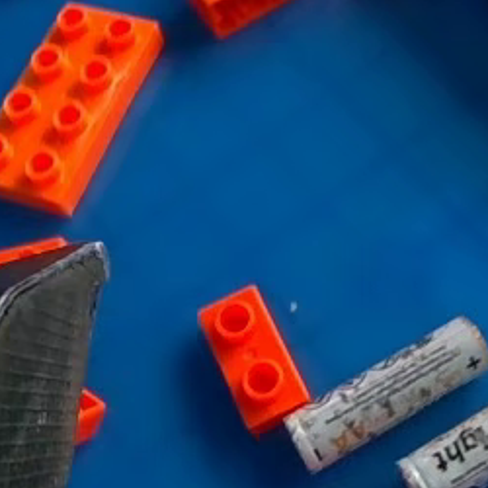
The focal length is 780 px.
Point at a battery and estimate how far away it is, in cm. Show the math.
Position in the image: (406, 381)
Edge pixels: (297, 447), (482, 338)
Span in pixels = √((482 − 297)² + (447 − 338)²) = 215 px
Actual span ≈ 4.5 cm
Depth = focal length × actual span ÷ span in pixels = 780 × 4.5 ÷ 215 = 16.3 cm
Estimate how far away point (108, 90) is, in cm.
20.6
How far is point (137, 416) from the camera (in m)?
0.177
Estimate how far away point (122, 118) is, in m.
0.211
